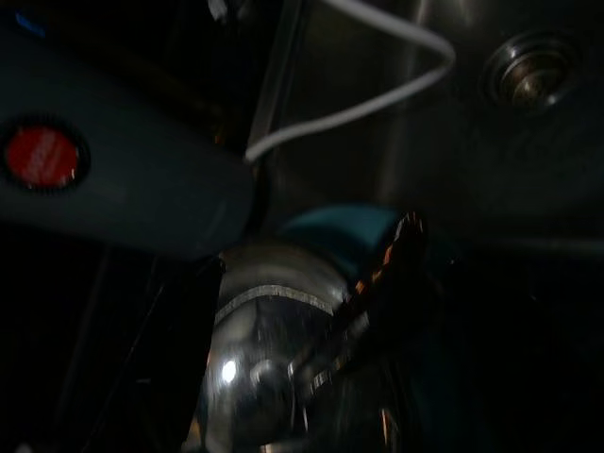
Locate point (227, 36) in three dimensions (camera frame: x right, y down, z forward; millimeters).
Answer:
(-88, -212, 431)

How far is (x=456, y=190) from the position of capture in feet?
1.382

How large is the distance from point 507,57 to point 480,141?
0.105 metres

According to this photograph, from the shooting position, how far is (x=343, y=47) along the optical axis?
394 millimetres

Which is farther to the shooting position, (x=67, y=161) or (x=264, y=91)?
(x=264, y=91)

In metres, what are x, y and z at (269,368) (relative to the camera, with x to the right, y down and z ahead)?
(-0.016, 0.061, 0.164)

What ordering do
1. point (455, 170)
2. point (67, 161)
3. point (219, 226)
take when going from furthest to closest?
1. point (455, 170)
2. point (219, 226)
3. point (67, 161)

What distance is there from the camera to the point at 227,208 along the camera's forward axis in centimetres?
30.9

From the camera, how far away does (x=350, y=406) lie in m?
0.134

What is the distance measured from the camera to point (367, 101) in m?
0.401

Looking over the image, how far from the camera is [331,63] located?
39.1 cm

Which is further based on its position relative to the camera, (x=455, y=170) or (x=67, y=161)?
(x=455, y=170)

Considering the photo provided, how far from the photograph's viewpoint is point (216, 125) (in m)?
0.378

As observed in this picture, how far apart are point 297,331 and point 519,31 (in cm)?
44.9

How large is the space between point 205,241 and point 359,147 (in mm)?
187

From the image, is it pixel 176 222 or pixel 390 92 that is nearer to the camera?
pixel 176 222

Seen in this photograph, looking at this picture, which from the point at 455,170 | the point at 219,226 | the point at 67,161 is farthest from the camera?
the point at 455,170

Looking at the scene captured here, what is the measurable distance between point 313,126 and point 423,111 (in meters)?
0.158

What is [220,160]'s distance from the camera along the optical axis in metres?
0.311

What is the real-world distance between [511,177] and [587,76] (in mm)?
123

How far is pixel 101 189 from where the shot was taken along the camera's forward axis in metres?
0.239

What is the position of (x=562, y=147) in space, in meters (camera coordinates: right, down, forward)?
(0.251, -0.075, 0.372)

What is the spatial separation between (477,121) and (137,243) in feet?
1.222
